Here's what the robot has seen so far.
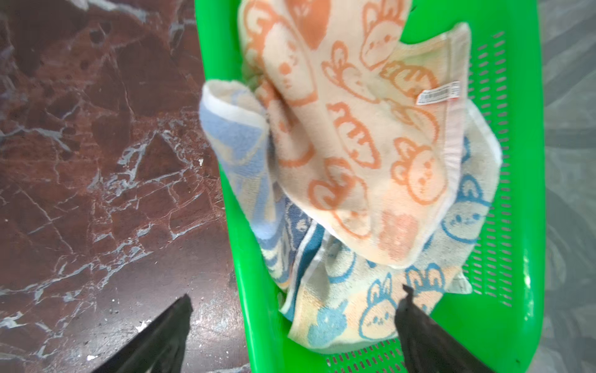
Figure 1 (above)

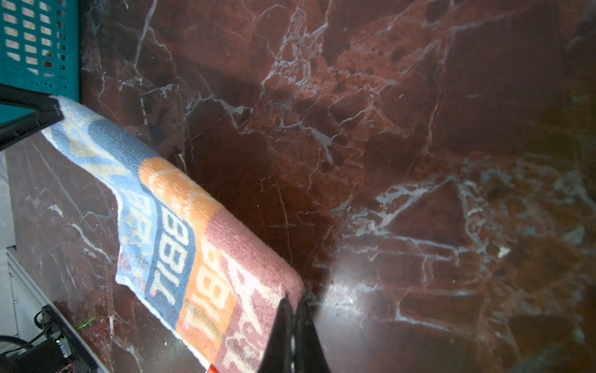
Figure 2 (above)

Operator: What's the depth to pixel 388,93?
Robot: 5.2 in
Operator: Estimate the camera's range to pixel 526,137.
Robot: 4.3 in
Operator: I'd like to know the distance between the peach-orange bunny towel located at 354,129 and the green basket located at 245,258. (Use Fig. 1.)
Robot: 4.9 in
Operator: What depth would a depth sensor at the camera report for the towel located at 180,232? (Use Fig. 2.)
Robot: 7.6 in
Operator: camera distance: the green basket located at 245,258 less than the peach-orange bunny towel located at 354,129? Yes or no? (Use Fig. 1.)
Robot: Yes
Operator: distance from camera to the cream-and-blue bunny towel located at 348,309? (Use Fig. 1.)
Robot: 7.9 in
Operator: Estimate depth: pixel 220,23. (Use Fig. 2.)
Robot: 6.9 in
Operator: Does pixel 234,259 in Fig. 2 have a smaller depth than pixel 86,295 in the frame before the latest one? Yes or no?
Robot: Yes
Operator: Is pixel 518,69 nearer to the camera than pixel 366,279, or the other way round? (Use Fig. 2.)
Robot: Pixel 518,69
